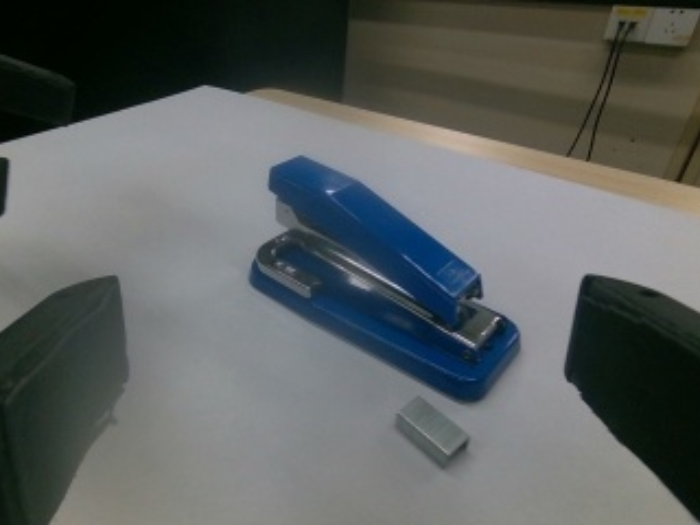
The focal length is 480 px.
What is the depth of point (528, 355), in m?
0.208
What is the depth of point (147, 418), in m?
0.187
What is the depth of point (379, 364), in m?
0.206
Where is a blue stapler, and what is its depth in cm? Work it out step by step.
Location: (353, 267)
Edge pixels: (279, 218), (513, 355)
Size in the image = √((513 − 279)² + (355 − 218)²) = 271 px
Physical size ≈ 12.8 cm
Depth = focal length × physical size / size in the image = 480 × 12.8 / 271 = 22.7 cm
